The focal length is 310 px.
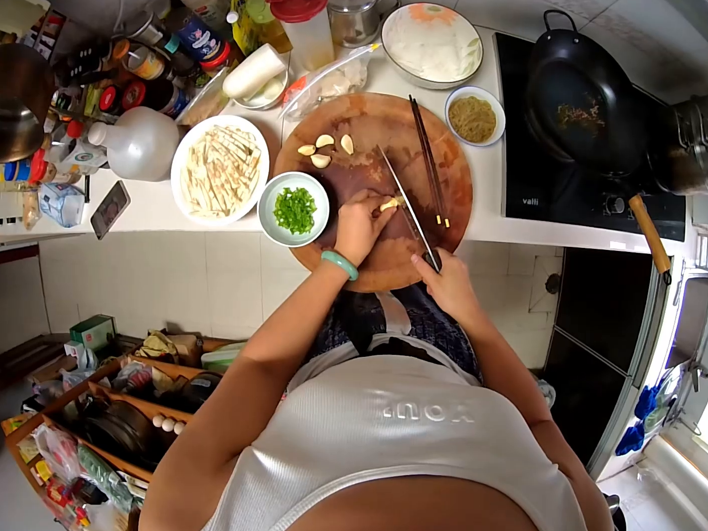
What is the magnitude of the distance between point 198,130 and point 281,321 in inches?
16.61

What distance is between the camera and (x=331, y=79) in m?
0.502

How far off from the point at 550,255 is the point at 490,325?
1420 millimetres

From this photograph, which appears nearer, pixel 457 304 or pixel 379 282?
pixel 457 304

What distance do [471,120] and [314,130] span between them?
0.305 meters

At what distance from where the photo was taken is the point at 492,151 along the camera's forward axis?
573mm

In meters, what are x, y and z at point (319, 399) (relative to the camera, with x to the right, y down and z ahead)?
(-0.031, 0.117, 0.253)

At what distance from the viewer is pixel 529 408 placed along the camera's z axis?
0.347 m

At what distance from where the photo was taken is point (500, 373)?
1.219ft

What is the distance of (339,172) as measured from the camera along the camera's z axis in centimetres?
53.9

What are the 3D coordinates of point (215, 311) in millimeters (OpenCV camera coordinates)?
(-713, 240, 1472)

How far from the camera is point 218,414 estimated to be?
0.823 ft

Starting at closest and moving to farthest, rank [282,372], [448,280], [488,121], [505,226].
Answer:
[282,372]
[448,280]
[488,121]
[505,226]

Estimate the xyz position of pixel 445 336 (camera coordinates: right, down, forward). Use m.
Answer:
(0.139, 0.108, 0.446)

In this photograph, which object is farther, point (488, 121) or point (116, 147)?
point (488, 121)

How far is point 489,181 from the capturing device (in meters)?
0.586

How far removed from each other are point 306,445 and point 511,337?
1626mm

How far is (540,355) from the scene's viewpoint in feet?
4.986

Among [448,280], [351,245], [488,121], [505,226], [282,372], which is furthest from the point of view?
[505,226]

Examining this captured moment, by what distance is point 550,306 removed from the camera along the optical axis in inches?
58.56

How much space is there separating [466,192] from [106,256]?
1.957 meters

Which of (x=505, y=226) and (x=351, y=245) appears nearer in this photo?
(x=351, y=245)

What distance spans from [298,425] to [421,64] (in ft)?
2.107
